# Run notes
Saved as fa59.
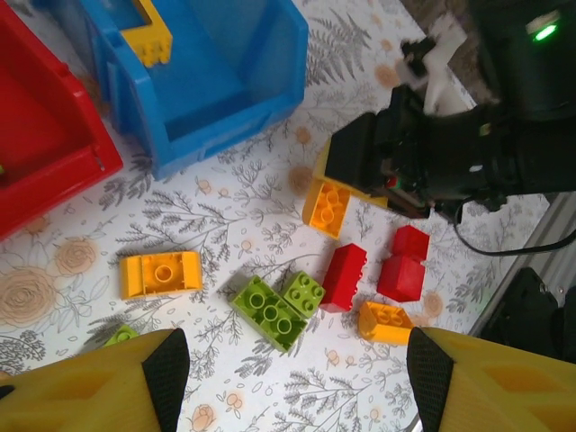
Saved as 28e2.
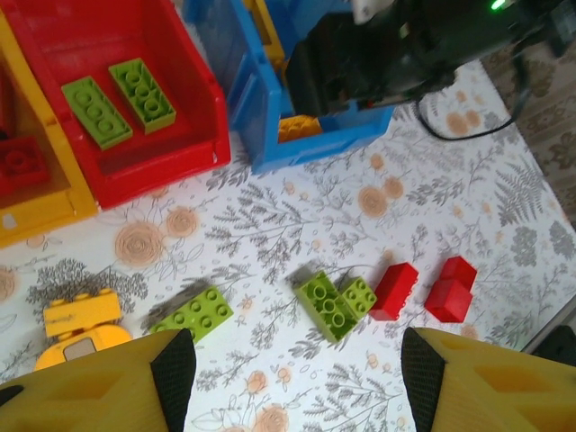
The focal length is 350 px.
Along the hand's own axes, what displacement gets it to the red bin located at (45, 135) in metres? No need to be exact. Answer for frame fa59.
0.20 left / 0.01 up / 0.21 forward
